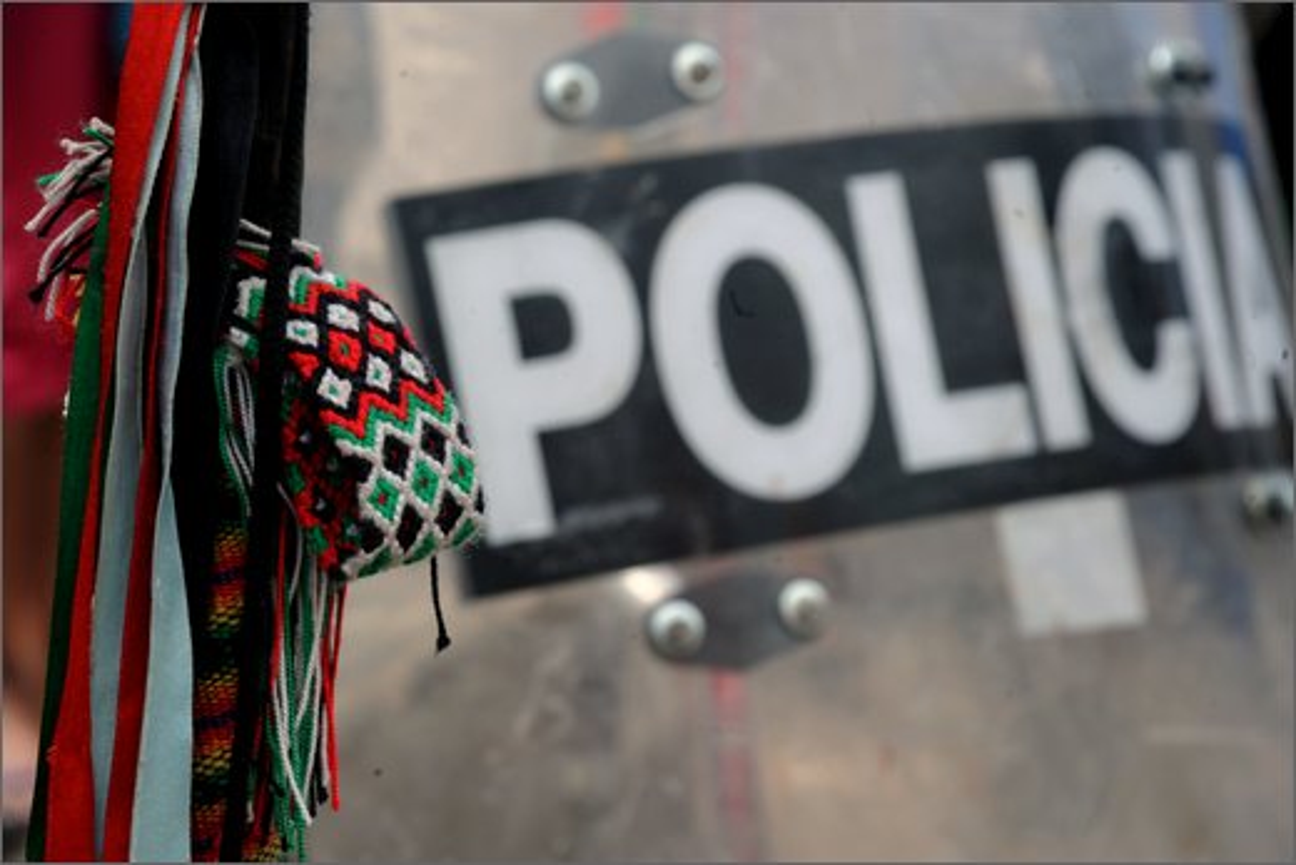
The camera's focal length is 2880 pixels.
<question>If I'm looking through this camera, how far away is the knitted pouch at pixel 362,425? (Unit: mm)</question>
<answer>Depth: 760 mm.</answer>
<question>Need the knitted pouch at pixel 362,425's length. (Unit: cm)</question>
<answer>Approximately 10.0 cm.</answer>
